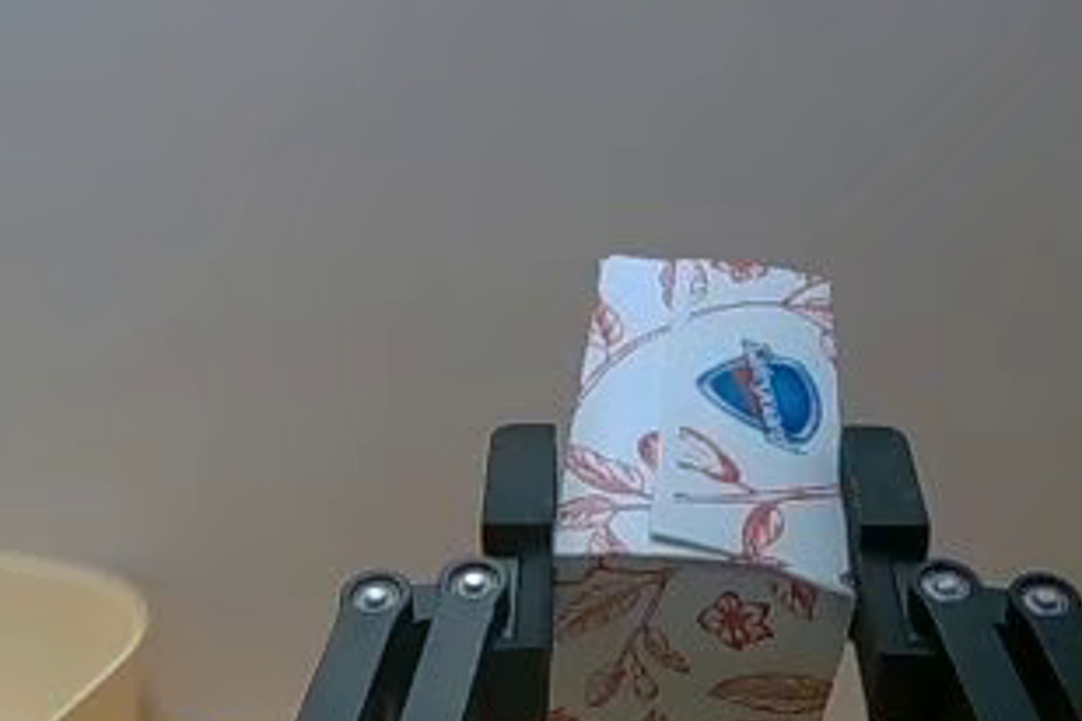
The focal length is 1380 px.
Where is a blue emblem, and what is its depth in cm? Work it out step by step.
Location: (768, 393)
Opposite edges: (723, 361), (819, 425)
Size in the image = sqrt((819 - 723)^2 + (425 - 361)^2) = 115 px
Actual size ≈ 1.5 cm
Distance from the camera = focal length * actual size / size in the image = 1380 * 1.5 / 115 = 18.0 cm
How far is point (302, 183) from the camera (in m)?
0.439
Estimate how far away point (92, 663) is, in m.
0.473
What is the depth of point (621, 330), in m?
0.181
